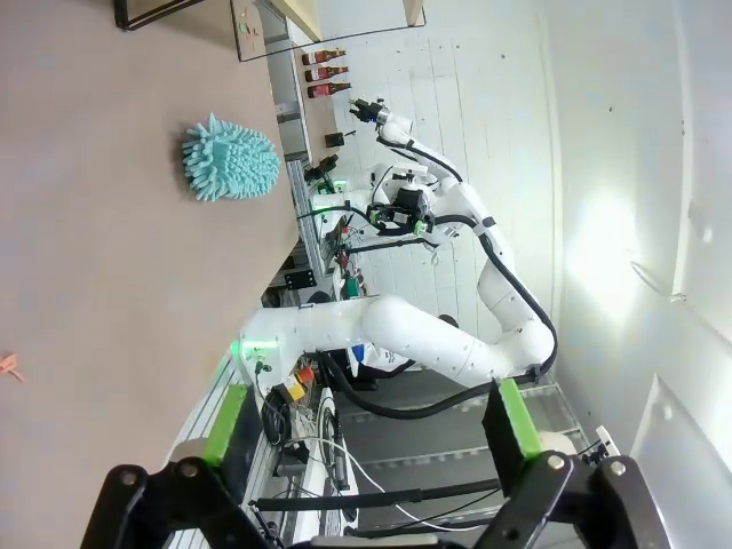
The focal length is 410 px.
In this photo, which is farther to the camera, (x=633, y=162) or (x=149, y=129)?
(x=633, y=162)

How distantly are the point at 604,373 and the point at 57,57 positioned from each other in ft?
12.553

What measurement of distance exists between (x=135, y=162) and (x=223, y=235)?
0.220 metres

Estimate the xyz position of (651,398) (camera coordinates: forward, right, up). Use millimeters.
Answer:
(2462, 2101, -868)

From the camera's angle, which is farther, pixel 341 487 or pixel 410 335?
pixel 341 487

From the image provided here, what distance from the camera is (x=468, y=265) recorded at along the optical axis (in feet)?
11.827

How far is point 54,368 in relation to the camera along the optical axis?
9.41 inches

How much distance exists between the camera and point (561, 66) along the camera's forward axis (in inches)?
114.44

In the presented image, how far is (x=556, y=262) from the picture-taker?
142.92 inches

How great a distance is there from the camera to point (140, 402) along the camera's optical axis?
339 mm

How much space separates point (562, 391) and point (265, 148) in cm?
420.8

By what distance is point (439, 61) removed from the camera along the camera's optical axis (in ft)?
9.722

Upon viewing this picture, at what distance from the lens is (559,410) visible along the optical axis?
12.770ft

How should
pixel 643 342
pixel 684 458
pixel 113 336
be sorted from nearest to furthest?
pixel 113 336 < pixel 684 458 < pixel 643 342

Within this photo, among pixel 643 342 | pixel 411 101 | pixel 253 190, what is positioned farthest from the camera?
pixel 411 101

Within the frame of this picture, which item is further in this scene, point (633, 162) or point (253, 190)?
point (633, 162)

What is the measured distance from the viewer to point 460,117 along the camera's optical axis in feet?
10.307

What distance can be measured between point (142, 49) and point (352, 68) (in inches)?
116.64

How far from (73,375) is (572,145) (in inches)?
143.55

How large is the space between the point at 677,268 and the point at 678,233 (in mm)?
222

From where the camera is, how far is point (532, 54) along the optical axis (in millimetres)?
2904

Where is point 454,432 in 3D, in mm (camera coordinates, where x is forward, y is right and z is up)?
(3750, 853, -1463)

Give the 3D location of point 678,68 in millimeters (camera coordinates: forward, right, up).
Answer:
(1707, 1849, 1255)
